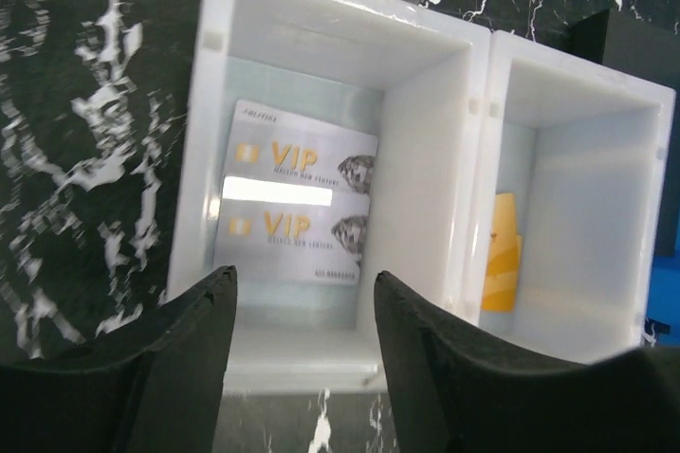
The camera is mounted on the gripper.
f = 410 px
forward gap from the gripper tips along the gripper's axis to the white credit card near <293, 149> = 9.6 centimetres
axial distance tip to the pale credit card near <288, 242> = 5.8 centimetres
